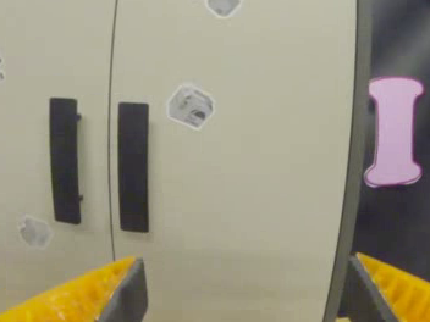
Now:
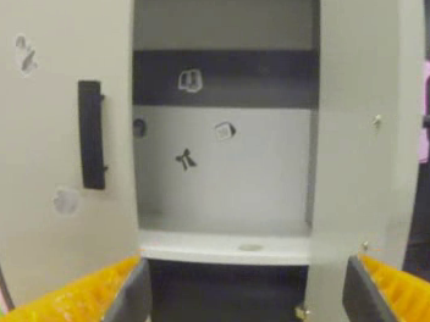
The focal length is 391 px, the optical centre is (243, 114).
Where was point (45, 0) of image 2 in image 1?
[17, 0]
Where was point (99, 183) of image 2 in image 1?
[73, 216]
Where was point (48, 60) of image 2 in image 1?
[14, 70]
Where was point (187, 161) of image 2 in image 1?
hidden
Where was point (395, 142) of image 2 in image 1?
moved
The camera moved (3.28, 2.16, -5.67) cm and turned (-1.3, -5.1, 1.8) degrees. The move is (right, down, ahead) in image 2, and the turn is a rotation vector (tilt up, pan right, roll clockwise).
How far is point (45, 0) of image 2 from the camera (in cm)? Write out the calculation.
In image 1: (17, 0)
Lens distortion: too large to triangulate
Depth by eye: about 43.5 cm
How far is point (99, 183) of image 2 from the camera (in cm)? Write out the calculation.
In image 1: (73, 216)
Lens distortion: too large to triangulate
Depth by eye: about 42.8 cm
